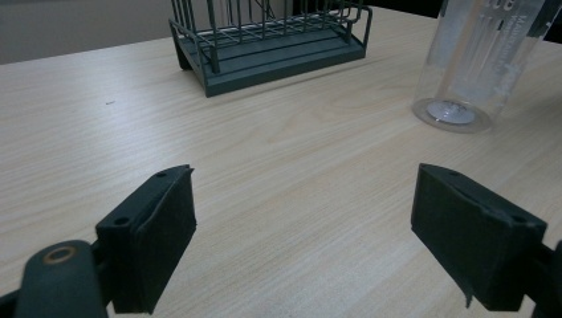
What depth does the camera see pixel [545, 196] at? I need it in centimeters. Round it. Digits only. 19
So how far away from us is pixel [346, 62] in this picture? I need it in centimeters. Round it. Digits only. 38
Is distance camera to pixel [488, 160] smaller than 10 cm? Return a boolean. False
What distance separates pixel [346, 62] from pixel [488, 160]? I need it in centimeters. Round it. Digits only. 22
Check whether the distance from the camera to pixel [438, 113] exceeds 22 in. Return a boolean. False
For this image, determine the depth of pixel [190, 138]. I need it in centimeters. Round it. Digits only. 24
